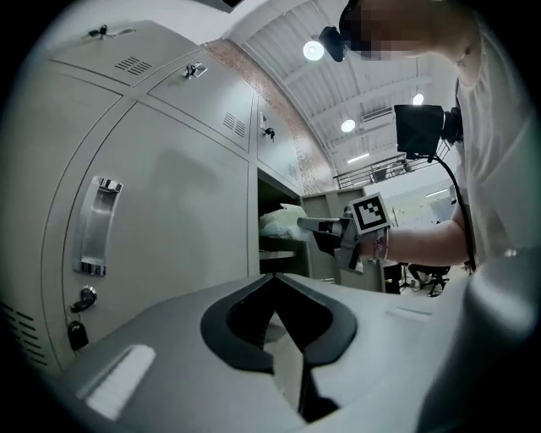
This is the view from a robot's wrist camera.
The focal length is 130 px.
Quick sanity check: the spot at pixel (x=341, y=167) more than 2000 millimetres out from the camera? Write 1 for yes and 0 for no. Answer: 1
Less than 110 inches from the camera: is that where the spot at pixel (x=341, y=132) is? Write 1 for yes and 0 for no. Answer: 0
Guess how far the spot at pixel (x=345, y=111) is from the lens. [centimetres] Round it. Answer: About 362 centimetres
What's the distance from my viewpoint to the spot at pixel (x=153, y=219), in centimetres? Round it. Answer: About 12 centimetres
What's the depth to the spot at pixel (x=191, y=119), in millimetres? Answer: About 190 millimetres
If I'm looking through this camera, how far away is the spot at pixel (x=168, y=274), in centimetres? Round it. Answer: About 12 centimetres
